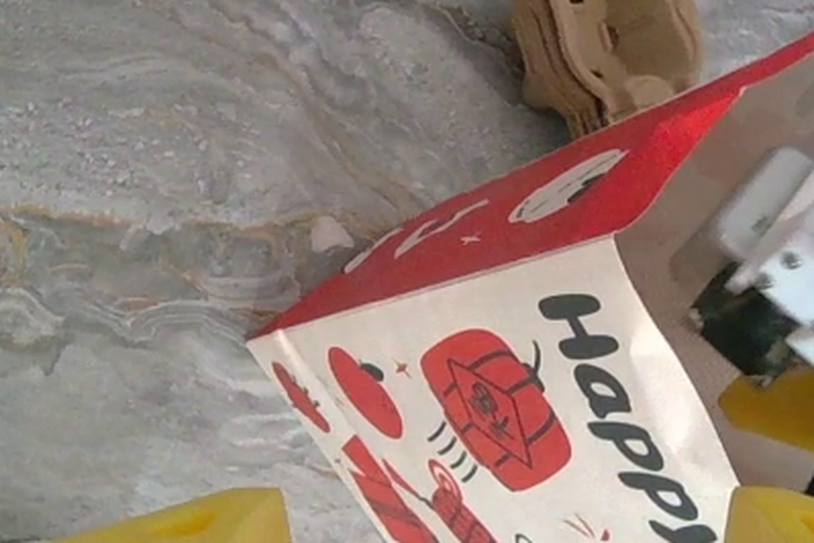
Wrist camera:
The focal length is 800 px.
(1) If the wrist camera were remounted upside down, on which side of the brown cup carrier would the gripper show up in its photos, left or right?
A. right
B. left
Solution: A
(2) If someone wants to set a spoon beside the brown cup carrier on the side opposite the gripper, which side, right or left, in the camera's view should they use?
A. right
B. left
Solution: A
